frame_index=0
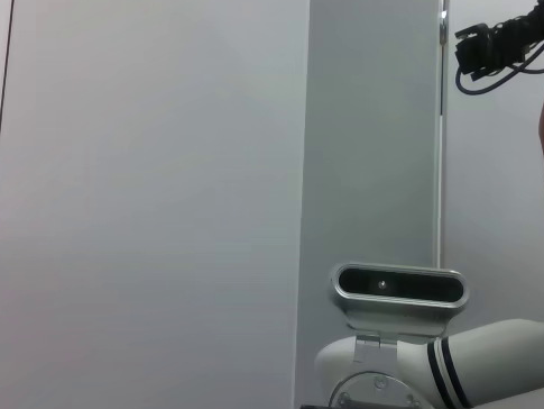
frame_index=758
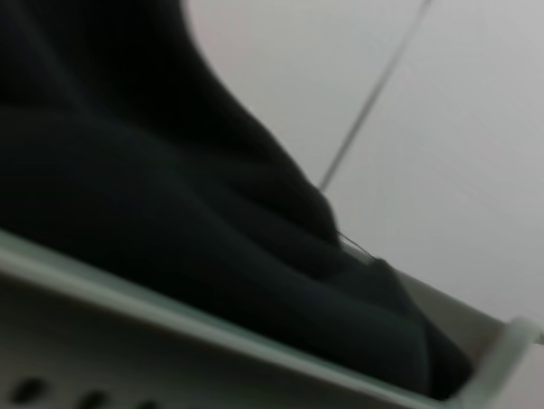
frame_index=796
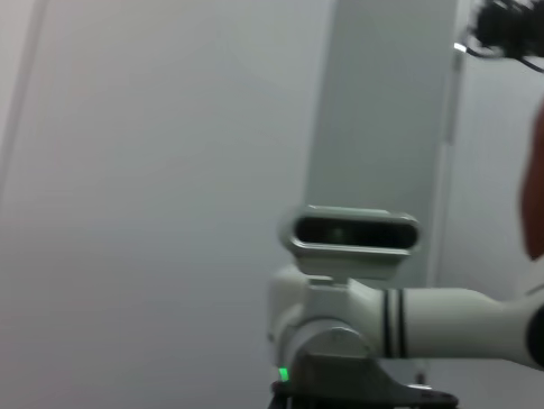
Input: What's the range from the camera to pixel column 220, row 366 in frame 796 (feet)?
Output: 2.6
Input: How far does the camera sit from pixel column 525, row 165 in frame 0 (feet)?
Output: 4.4
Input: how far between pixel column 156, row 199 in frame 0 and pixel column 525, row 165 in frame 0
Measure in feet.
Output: 2.7
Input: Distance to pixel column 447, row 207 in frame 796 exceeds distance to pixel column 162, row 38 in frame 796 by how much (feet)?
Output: 1.6
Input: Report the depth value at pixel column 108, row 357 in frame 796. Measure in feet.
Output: 2.6
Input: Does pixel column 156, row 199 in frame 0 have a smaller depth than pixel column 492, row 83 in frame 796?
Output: Yep
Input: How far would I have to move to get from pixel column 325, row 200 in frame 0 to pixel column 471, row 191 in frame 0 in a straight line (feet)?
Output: 0.9
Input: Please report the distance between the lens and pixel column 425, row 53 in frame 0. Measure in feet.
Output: 4.6
